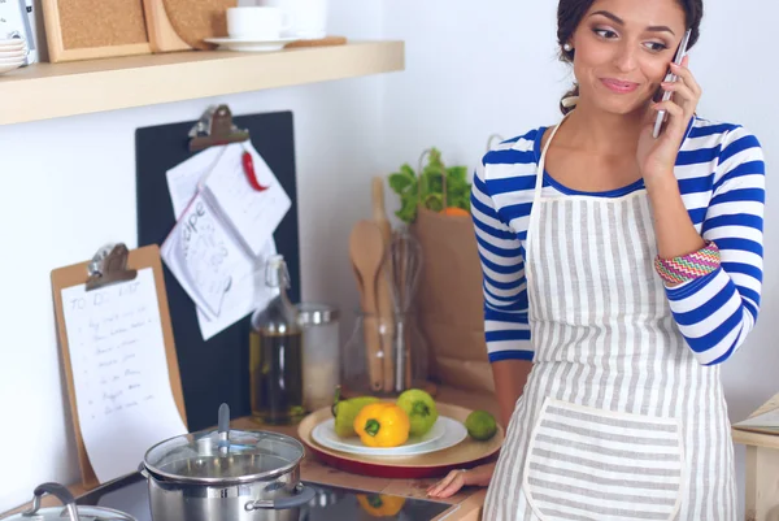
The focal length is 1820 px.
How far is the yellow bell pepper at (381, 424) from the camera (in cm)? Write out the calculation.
Edge pixels: (353, 424), (410, 424)
Actual size across the line of sight ≈ 8.5 cm
Size in the image = 410 - 353 = 57 px
Depth = focal length × actual size / size in the image = 1820 × 8.5 / 57 = 271.4 cm
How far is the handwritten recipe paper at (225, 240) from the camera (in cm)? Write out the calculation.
Edge pixels: (214, 146), (213, 336)
Actual size across the line of sight ≈ 30.6 cm
Size in the image = √((214 - 213)² + (336 - 146)²) = 190 px
Depth = focal length × actual size / size in the image = 1820 × 30.6 / 190 = 293.1 cm
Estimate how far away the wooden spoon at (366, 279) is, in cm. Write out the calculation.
Edge pixels: (372, 219), (372, 388)
Actual size across the line of sight ≈ 28.4 cm
Size in the image = 388 - 219 = 169 px
Depth = focal length × actual size / size in the image = 1820 × 28.4 / 169 = 305.8 cm
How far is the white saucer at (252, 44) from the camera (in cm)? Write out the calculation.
Edge pixels: (204, 39), (299, 40)
Actual size across the line of sight ≈ 13.9 cm
Size in the image = √((299 - 204)² + (40 - 39)²) = 95 px
Depth = focal length × actual size / size in the image = 1820 × 13.9 / 95 = 266.3 cm
